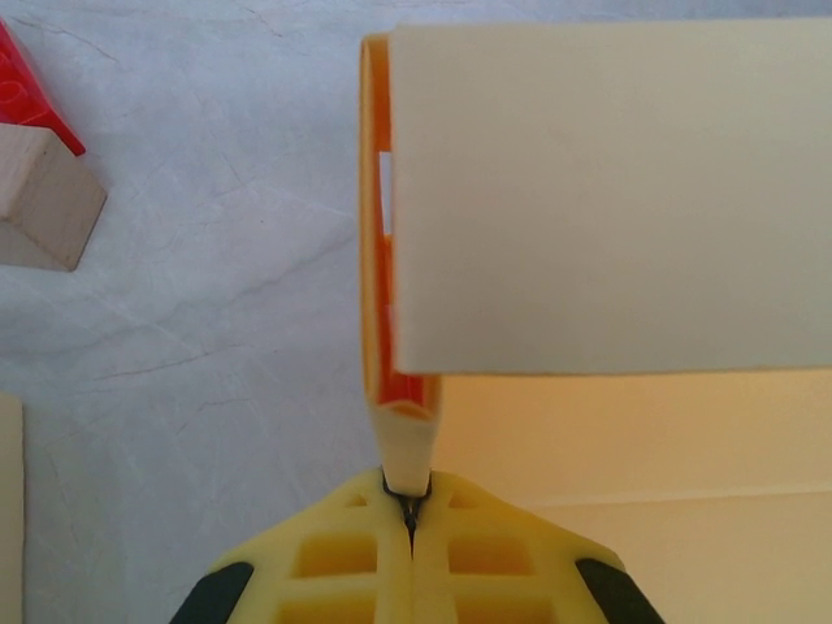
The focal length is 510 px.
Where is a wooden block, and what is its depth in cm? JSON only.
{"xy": [53, 198], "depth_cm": 14.3}
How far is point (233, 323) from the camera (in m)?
0.149
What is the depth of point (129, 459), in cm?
13.3
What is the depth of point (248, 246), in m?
0.160
